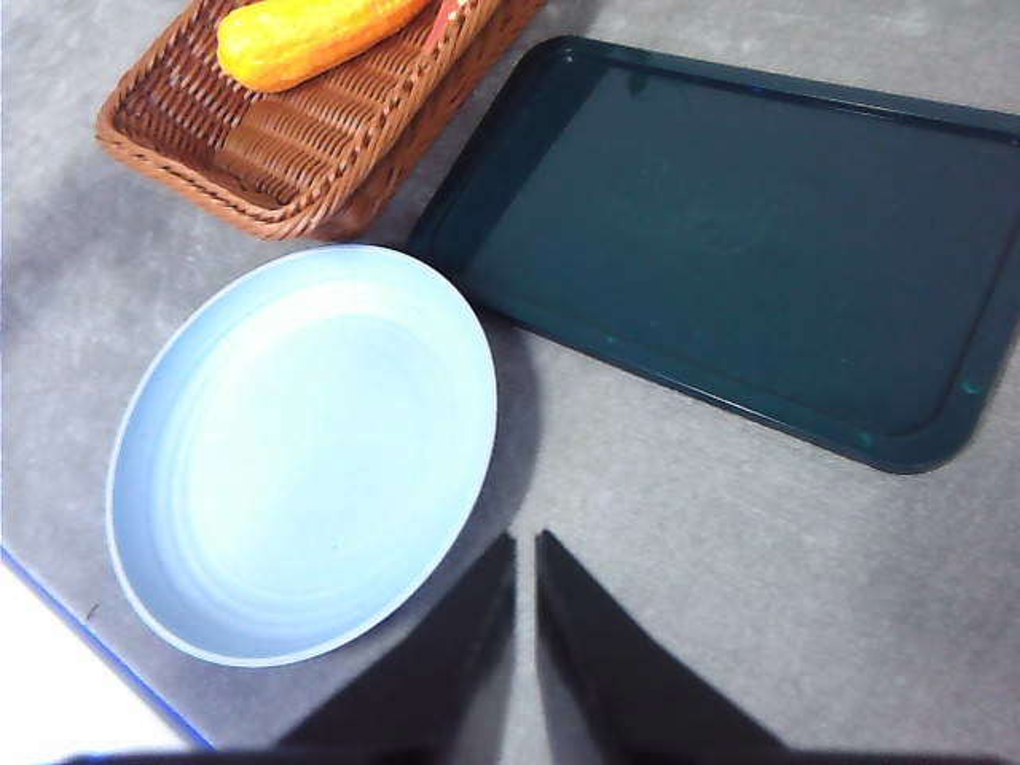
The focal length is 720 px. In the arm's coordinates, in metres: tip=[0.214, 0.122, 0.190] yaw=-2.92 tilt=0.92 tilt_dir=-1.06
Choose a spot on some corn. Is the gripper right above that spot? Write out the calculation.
Corn: pixel (278, 43)
Spot straight below the gripper: (680, 670)
Offset right in the picture ≈ -0.182 m
Offset up in the picture ≈ 0.326 m
Picture right, in the arm's axes = (cos(yaw), sin(yaw)) = (cos(-2.92), sin(-2.92)) = (-0.976, -0.220)
Picture up, in the arm's axes = (-sin(yaw), cos(yaw)) = (0.220, -0.976)
Move = offset right × picture right + offset up × picture up = -0.182 × (-0.976, -0.220) + 0.326 × (0.220, -0.976) = (0.249, -0.278) m
New position = tip + move = (0.214, 0.122) + (0.249, -0.278) = (0.463, -0.156) m
Length of the move = √(0.249² + (-0.278)²) = 0.373 m
Lined up (within 0.02 m)? 0.373 ≥ 0.02, so no
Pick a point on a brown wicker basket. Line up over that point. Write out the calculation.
Brown wicker basket: pixel (306, 160)
Spot straight below the gripper: (680, 670)
Offset right in the picture ≈ -0.183 m
Offset up in the picture ≈ 0.279 m
Picture right, in the arm's axes = (cos(yaw), sin(yaw)) = (cos(-2.92), sin(-2.92)) = (-0.976, -0.220)
Picture up, in the arm's axes = (-sin(yaw), cos(yaw)) = (0.220, -0.976)
Move = offset right × picture right + offset up × picture up = -0.183 × (-0.976, -0.220) + 0.279 × (0.220, -0.976) = (0.240, -0.232) m
New position = tip + move = (0.214, 0.122) + (0.240, -0.232) = (0.454, -0.110) m
Length of the move = √(0.240² + (-0.232)²) = 0.334 m
Lined up before moving (within 0.02 m)? 0.334 ≥ 0.02, so no
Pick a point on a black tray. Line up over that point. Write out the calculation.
Black tray: pixel (784, 247)
Spot straight below the gripper: (680, 670)
Offset right in the picture ≈ 0.063 m
Offset up in the picture ≈ 0.164 m
Picture right, in the arm's axes = (cos(yaw), sin(yaw)) = (cos(-2.92), sin(-2.92)) = (-0.976, -0.220)
Picture up, in the arm's axes = (-sin(yaw), cos(yaw)) = (0.220, -0.976)
Move = offset right × picture right + offset up × picture up = 0.063 × (-0.976, -0.220) + 0.164 × (0.220, -0.976) = (-0.025, -0.174) m
New position = tip + move = (0.214, 0.122) + (-0.025, -0.174) = (0.189, -0.052) m
Length of the move = √((-0.025)² + (-0.174)²) = 0.176 m
Lined up before moving (within 0.02 m)? 0.176 ≥ 0.02, so no
